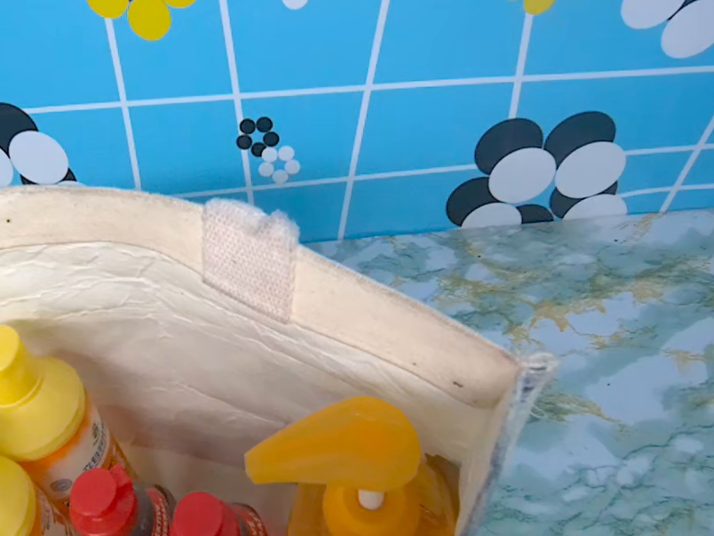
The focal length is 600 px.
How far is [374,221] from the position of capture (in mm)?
636

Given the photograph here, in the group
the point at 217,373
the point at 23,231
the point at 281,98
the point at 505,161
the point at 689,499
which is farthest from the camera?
the point at 505,161

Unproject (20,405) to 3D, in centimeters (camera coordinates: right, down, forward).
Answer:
(-15.9, 6.1, 25.2)

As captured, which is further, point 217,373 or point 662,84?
point 662,84

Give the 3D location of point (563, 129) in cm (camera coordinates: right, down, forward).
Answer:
(16.6, -10.7, 59.4)

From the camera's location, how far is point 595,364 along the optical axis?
54.4cm

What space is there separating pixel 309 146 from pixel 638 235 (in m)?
0.316

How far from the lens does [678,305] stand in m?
0.590

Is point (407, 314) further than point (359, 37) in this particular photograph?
No

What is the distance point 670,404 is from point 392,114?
0.999 ft

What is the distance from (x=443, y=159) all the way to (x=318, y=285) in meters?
0.416

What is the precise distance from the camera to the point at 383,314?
19.6 cm

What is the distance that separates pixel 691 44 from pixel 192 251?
1.561 ft

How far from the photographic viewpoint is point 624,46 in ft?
1.804

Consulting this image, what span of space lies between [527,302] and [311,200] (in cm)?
21.3

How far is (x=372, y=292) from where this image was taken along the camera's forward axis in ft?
0.634

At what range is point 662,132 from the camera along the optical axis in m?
0.609

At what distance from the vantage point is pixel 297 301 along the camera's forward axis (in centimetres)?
20.9

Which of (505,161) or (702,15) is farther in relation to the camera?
(505,161)

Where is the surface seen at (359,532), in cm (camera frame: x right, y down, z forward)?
(0.0, 8.9, 21.4)

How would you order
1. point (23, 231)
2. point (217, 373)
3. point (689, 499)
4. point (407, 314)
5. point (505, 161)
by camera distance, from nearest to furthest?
point (407, 314), point (23, 231), point (217, 373), point (689, 499), point (505, 161)

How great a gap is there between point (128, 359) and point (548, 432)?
0.337 meters

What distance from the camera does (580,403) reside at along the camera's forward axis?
51.9cm
